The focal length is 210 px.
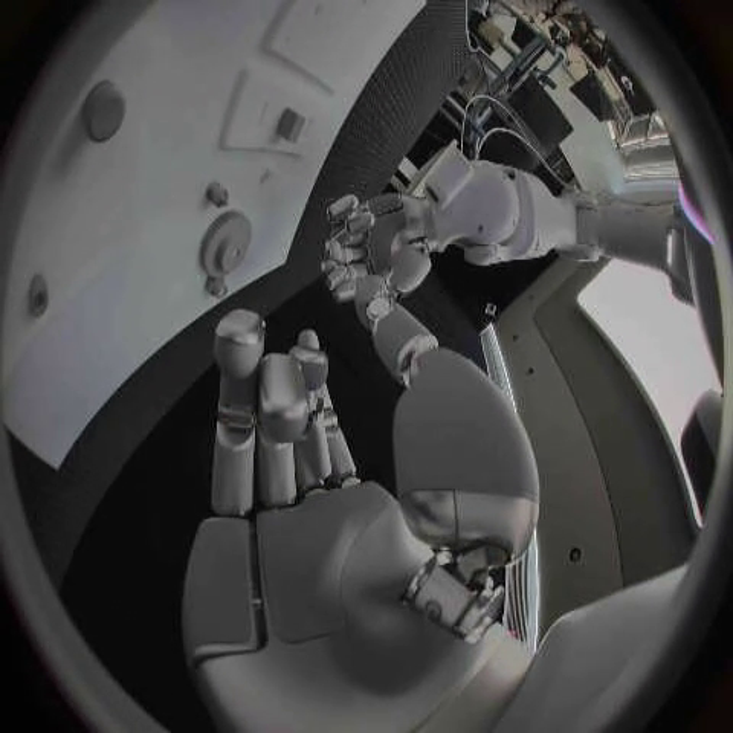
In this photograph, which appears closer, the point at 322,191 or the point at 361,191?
the point at 322,191

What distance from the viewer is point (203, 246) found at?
146 mm

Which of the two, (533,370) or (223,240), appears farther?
(533,370)

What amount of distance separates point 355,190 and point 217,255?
348mm

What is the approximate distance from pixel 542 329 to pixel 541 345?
179mm

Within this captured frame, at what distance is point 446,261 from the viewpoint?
7.260 ft

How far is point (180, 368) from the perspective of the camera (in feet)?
0.720

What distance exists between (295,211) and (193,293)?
172 mm

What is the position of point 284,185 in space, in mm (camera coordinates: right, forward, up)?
(-90, 201, 172)

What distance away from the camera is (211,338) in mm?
261

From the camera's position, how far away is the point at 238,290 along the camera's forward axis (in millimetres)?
269

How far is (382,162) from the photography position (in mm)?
396

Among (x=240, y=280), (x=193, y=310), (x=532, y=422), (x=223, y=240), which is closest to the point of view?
(x=223, y=240)

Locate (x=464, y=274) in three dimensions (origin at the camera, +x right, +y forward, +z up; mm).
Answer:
(1268, 2224, 885)

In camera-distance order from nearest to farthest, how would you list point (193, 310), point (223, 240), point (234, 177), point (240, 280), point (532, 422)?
point (234, 177) → point (223, 240) → point (193, 310) → point (240, 280) → point (532, 422)

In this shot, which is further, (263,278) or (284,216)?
(263,278)

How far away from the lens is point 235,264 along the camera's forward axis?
18.4 centimetres

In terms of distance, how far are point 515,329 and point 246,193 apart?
2.856m

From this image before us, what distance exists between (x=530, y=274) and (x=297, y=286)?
2913 millimetres

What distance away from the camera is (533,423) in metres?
1.512

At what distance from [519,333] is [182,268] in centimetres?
284.9

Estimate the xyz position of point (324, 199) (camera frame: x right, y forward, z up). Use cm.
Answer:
(-6.3, 31.9, 23.6)

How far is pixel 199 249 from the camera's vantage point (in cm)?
14.5
